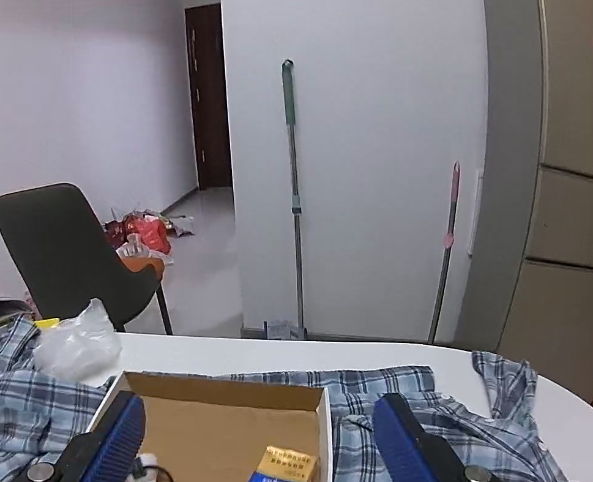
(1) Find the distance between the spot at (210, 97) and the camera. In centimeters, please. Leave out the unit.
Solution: 384.3
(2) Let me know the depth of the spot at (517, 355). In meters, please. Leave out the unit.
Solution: 0.978
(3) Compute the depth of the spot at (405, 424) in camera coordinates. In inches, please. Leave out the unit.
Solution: 3.6
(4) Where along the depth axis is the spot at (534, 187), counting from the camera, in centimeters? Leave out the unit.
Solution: 82.9
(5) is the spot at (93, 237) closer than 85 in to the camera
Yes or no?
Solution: Yes
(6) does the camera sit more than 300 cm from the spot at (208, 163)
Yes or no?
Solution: Yes
